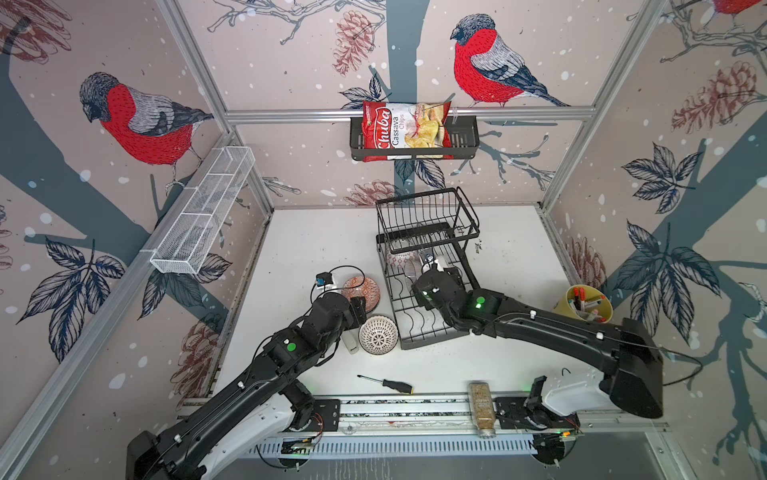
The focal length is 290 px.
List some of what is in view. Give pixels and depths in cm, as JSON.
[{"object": "black yellow screwdriver", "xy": [404, 387], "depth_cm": 77.6}, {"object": "aluminium base rail", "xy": [435, 424], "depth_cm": 73.7}, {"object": "grain filled jar", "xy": [480, 397], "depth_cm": 73.1}]
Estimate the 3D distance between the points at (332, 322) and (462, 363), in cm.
45.8
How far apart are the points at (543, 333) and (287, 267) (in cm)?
85.3
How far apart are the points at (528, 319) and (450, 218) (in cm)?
47.8
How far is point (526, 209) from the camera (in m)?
1.229
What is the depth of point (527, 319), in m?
0.500
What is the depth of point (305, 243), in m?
1.121
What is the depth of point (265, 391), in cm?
48.4
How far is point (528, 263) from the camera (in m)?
1.053
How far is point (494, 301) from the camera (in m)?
0.557
